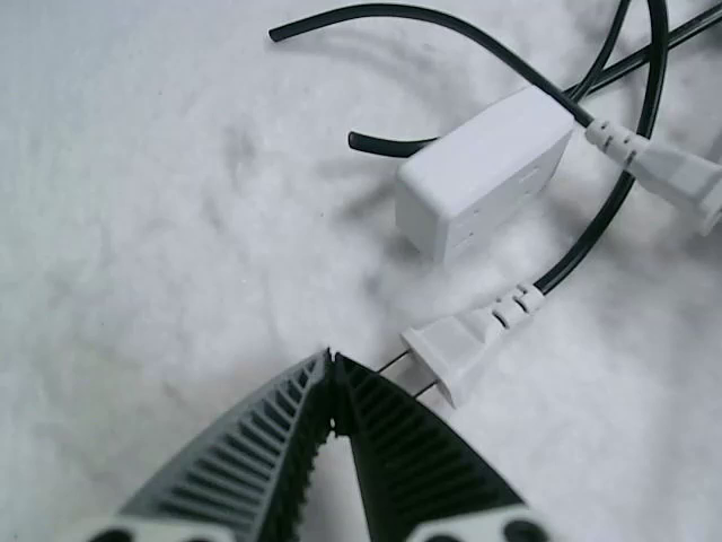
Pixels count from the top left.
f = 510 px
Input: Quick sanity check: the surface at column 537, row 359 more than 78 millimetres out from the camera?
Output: yes
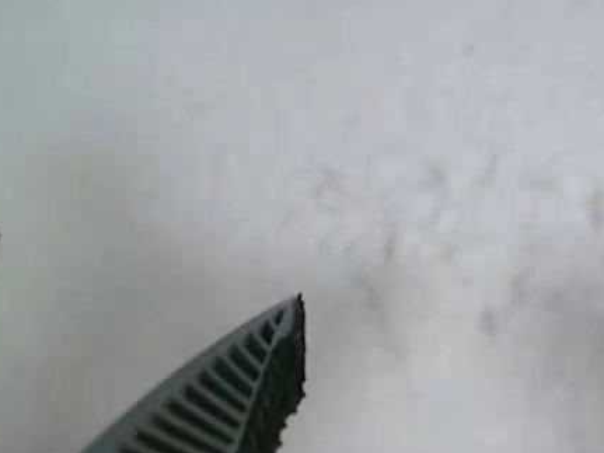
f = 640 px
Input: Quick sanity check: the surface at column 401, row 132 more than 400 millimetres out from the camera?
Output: no
